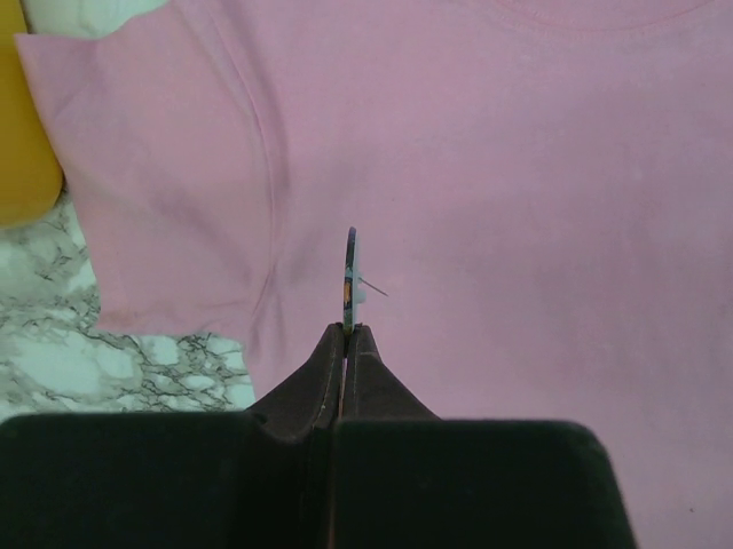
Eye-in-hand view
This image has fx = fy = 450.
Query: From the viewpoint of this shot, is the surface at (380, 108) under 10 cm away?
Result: No
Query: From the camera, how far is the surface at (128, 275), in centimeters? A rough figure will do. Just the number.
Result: 29
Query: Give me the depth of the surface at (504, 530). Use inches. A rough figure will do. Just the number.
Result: 1
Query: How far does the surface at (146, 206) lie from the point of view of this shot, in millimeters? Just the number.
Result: 276
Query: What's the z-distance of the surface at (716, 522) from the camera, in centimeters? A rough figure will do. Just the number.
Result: 23
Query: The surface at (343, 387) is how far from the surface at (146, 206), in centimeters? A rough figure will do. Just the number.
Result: 23
